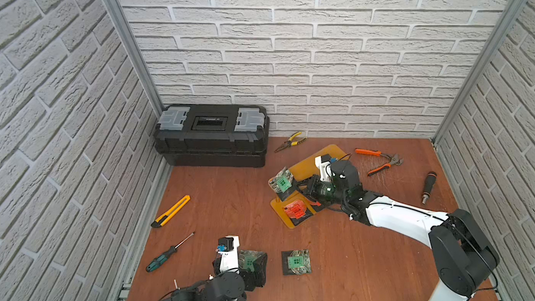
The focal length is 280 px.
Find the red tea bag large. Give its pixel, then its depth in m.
(296, 210), 0.988 m
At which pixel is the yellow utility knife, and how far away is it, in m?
(160, 221), 0.957 m
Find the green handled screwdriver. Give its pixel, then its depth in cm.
(158, 260), 86.2 cm
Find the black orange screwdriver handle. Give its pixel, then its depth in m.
(431, 177), 1.080 m
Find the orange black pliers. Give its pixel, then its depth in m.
(395, 159), 1.145 m
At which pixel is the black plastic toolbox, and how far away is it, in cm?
(200, 137), 99.7 cm
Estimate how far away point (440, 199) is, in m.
1.04
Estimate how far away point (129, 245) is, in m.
0.96
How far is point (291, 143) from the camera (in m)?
1.20
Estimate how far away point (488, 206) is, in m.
0.96
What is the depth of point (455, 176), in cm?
115.1
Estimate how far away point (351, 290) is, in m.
0.84
